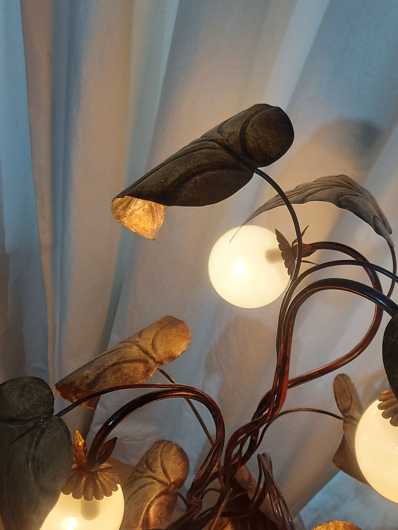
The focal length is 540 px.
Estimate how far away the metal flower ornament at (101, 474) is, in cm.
63.0
